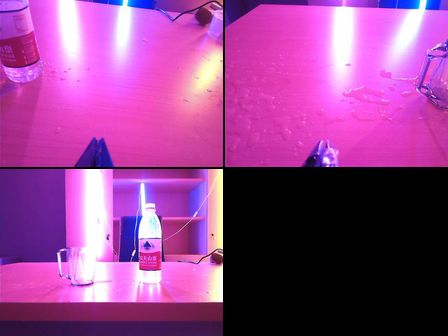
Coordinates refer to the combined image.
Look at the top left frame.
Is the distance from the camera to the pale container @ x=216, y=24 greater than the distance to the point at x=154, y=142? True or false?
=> True.
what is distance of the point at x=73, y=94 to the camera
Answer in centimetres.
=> 28.4
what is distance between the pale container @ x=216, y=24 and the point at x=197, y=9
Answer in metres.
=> 0.190
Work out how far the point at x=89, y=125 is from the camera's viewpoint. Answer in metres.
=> 0.237
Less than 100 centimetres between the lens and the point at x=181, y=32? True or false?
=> True.
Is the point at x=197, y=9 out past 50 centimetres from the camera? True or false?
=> True.
